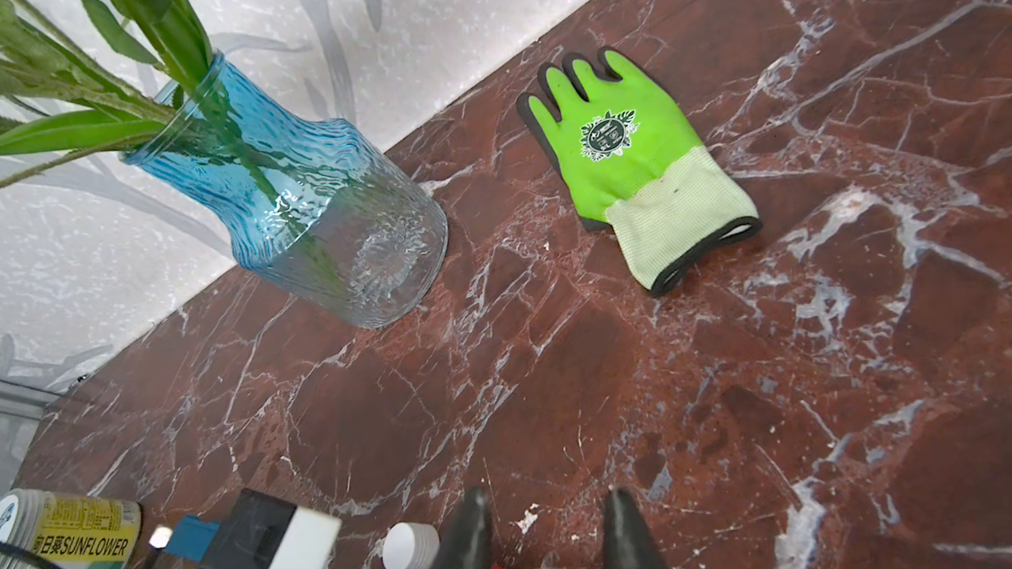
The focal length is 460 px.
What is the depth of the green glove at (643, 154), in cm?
30.5
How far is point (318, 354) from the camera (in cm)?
41.3
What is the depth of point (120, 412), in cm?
53.9
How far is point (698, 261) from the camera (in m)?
0.280
